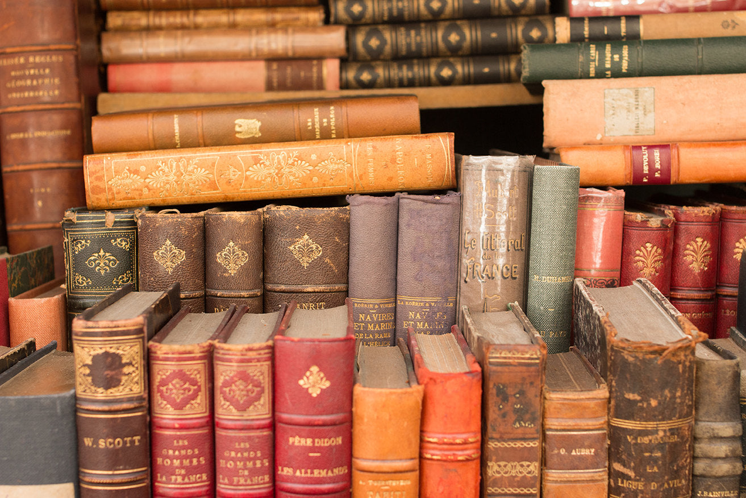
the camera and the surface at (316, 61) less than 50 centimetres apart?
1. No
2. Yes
1
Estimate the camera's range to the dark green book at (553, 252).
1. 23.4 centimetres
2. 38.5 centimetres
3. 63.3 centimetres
3
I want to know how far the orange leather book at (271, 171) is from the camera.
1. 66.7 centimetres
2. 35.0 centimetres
1
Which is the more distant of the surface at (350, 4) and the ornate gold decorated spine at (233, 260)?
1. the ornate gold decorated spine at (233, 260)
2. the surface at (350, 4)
2
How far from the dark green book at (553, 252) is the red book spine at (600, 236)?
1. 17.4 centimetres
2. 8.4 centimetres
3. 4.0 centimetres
3
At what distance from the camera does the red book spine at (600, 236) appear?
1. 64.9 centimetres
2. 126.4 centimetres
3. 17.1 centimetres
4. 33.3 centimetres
1
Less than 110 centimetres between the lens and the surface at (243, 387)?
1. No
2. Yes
2
